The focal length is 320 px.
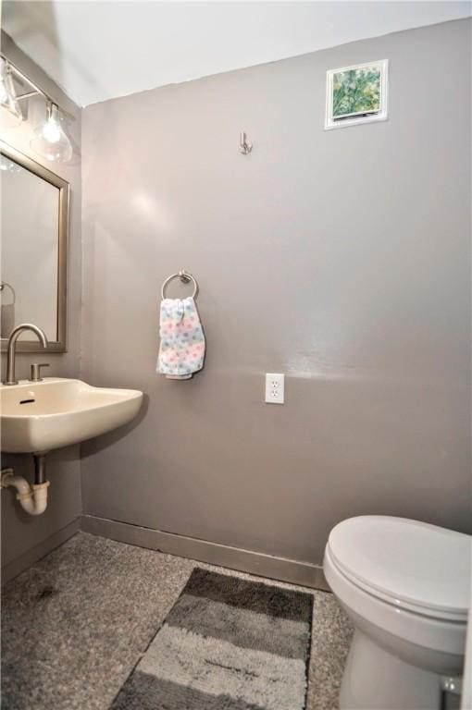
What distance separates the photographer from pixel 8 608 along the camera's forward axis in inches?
44.0

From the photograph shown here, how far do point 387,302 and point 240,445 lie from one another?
0.82 metres

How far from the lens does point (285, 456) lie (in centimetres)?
130

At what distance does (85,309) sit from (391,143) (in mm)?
1486

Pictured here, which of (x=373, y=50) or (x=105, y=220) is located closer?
(x=373, y=50)

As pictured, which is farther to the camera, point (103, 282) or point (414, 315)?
point (103, 282)

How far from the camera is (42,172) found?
1339 millimetres

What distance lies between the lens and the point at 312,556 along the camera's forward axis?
1.28 meters

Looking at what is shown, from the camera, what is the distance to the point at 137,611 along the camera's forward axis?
1.13 metres

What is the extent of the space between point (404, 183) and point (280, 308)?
0.63m

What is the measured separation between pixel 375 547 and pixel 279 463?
0.50m

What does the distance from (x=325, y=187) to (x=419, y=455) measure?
1.08m

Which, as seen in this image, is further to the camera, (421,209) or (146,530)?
(146,530)

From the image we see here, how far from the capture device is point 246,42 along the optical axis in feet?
4.03

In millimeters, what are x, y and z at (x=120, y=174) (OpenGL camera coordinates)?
(-544, 854, -1492)

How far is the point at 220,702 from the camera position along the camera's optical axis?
2.81 ft

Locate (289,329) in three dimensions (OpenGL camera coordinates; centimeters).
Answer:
(22, 10, -128)

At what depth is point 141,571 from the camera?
1332mm

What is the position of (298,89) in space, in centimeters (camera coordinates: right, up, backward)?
(25, 107, -127)

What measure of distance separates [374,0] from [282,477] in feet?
5.74

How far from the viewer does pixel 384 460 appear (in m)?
1.19
